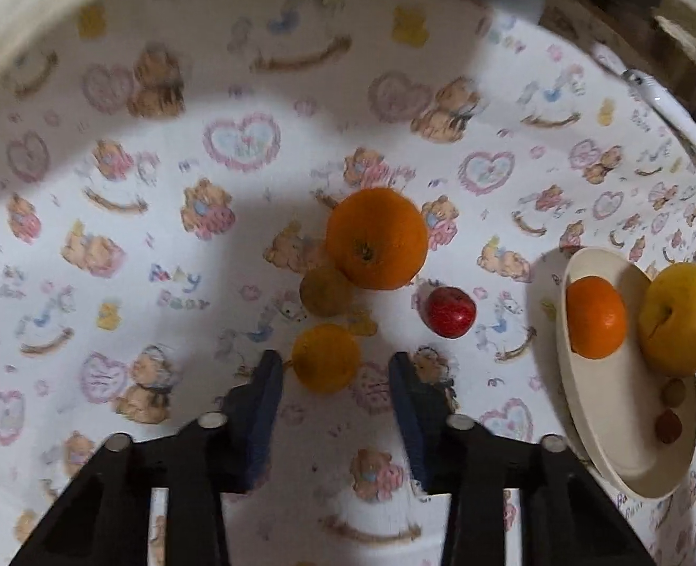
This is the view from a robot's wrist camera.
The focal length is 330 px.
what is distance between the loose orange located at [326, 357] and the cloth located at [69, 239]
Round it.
17 centimetres
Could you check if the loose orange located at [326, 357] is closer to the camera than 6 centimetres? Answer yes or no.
No
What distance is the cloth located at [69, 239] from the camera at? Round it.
14 centimetres
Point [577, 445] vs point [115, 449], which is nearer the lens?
Point [115, 449]
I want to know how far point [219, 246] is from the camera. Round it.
16 centimetres
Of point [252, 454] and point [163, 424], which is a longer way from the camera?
Point [163, 424]
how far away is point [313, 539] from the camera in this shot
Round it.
10 centimetres
